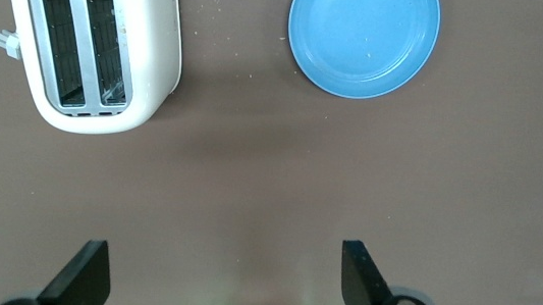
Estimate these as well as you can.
end effector to the white two-slot toaster axial - 9.2 inches
depth at the blue plate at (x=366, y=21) - 20.9 inches
sideways alignment to the white two-slot toaster - 5.7 inches left
Fingers up or down in cam image for the white two-slot toaster - up
lateral correction for the blue plate - right
